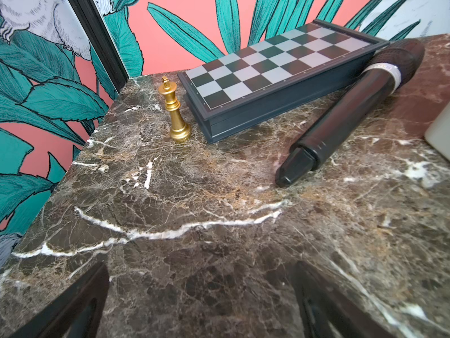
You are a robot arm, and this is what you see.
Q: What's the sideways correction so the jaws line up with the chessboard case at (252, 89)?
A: 6.7 centimeters right to line up with the chessboard case at (252, 89).
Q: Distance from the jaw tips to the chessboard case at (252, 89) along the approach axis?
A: Roughly 18.5 centimeters ahead of the tips.
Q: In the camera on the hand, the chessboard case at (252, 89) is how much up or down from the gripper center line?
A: A correction of 5.9 centimeters up.
